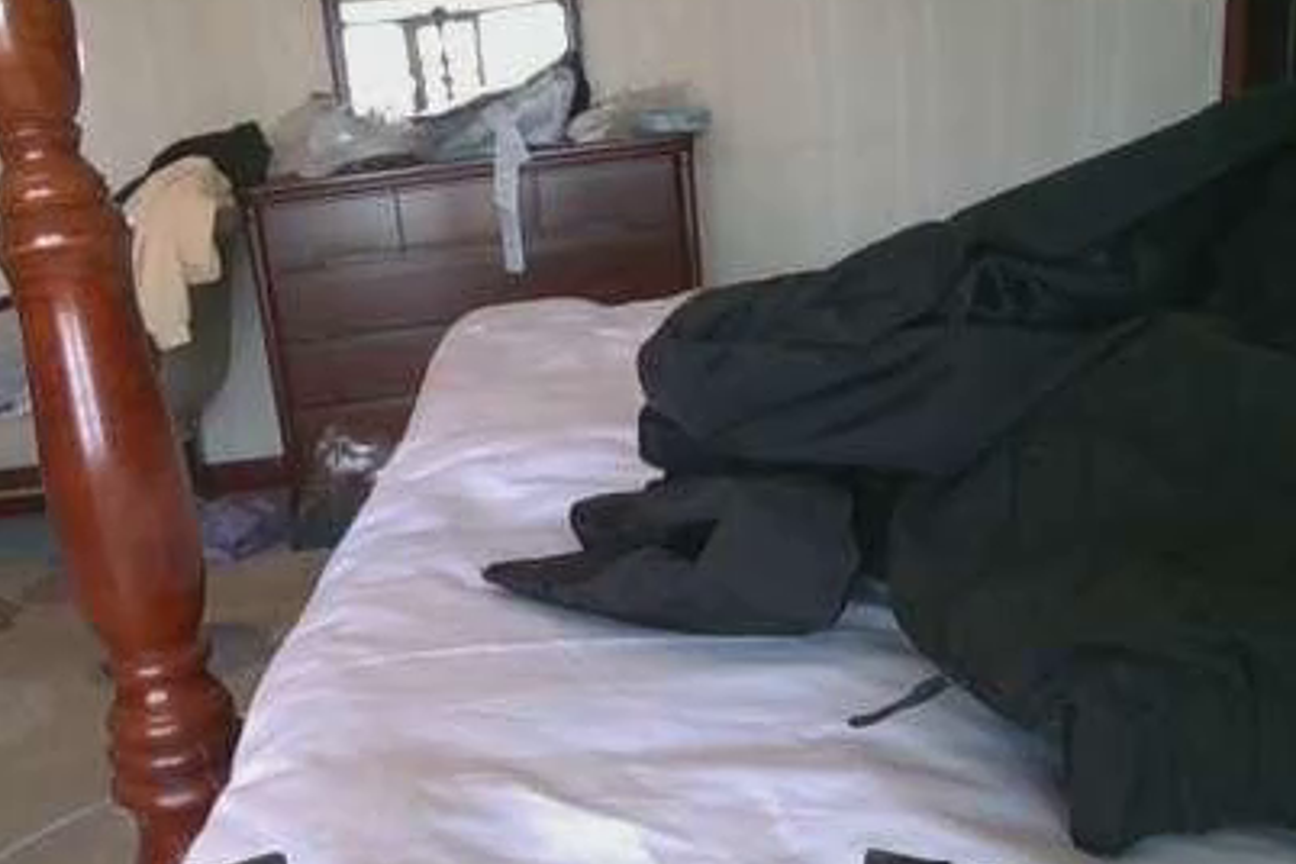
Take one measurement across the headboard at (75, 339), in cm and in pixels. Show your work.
True size ≈ 7.3 cm
Edge pixels: (28, 350), (141, 325)
Apparent size = sqrt((141 - 28)^2 + (350 - 325)^2) = 116 px
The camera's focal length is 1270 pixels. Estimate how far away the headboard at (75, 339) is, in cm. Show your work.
Distance from the camera = focal length * true size / apparent size = 1270 * 7.3 / 116 = 79.9 cm
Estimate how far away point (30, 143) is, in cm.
78.9
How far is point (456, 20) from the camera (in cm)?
354.8
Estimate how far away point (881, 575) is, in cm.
53.0
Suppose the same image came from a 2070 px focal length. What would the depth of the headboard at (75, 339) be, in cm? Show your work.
Distance from the camera = focal length * true size / apparent size = 2070 * 7.3 / 116 = 130.3 cm
